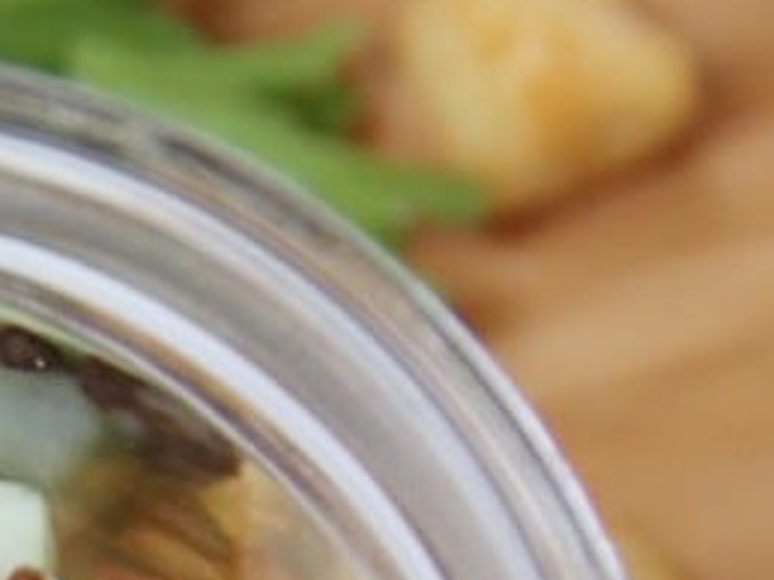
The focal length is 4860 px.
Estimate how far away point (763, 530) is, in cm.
33.8
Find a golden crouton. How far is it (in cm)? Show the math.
Position in the image: (533, 79)
Endpoints: (389, 61), (697, 100)
Apparent size = sqrt((697 - 389)^2 + (100 - 61)^2) = 310 px
Real size: about 2.1 cm
Distance = focal length * real size / apparent size = 4860 * 2.1 / 310 = 32.9 cm
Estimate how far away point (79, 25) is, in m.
0.34
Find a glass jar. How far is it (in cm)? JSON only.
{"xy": [168, 461], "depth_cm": 28.5}
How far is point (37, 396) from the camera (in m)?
0.28
